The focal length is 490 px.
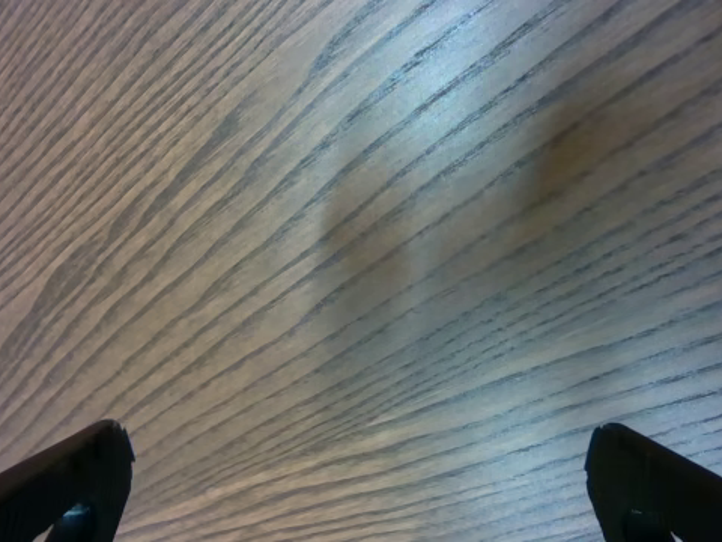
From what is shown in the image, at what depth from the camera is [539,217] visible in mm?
145

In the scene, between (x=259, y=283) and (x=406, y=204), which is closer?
(x=406, y=204)

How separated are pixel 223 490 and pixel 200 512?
0.075 ft

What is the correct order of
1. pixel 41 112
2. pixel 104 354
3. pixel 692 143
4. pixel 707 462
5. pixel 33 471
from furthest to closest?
pixel 104 354 > pixel 41 112 > pixel 707 462 > pixel 692 143 > pixel 33 471

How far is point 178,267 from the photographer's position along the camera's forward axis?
0.616 feet

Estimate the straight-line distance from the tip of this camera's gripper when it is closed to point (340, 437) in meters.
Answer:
0.104

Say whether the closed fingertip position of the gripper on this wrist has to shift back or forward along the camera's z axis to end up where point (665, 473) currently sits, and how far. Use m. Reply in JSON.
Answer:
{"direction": "back", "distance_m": 0.022}

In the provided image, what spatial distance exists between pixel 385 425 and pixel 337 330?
0.137ft

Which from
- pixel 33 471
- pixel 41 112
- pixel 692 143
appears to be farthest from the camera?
pixel 41 112

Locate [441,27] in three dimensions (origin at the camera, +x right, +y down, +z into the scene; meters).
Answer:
(0.022, -0.068, 0.135)

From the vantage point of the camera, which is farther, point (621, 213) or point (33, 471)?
point (621, 213)

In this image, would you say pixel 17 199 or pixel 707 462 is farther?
pixel 17 199

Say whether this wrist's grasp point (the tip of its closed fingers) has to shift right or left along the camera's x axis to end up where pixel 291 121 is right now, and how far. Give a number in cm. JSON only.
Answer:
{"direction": "left", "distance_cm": 2.2}

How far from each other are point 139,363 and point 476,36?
0.599ft

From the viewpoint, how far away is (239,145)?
0.537 feet

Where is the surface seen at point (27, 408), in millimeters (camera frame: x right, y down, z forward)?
(-169, 70, 244)

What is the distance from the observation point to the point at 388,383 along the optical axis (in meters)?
0.179

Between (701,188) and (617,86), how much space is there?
3.6 centimetres

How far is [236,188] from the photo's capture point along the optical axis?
6.67 inches

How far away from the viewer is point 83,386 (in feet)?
0.743

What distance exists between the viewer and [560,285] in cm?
14.9

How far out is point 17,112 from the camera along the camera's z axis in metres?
0.185

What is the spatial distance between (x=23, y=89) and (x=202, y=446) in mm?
161

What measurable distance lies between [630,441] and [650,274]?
75 millimetres

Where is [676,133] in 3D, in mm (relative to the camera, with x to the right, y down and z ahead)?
(83, -36, 128)

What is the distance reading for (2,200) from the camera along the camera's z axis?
20.2 cm

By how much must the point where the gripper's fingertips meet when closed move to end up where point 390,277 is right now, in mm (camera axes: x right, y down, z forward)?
(11, -32, 69)
